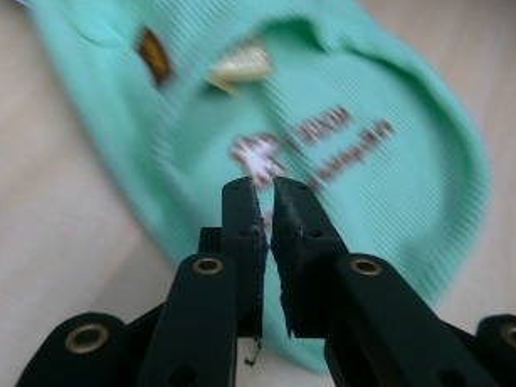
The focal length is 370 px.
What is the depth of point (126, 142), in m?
0.146
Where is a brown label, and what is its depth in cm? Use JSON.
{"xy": [152, 51], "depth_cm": 15.4}
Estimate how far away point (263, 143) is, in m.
0.158
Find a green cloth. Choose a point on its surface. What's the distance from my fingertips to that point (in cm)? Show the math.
Where the fingertips would meet: at (263, 209), depth ≈ 11.4 cm
Green cloth: at (352, 123), depth ≈ 16.9 cm
Ahead = object depth - fingertip depth = 16.9 - 11.4 = 5.5 cm
Right of the fingertips ≈ 4.6 cm
Down from the fingertips ≈ -3.6 cm
Distance = √(ahead² + right² + down²) = √(5.5² + 4.6² + (-3.6)²) = 8.0 cm
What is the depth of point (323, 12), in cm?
17.3
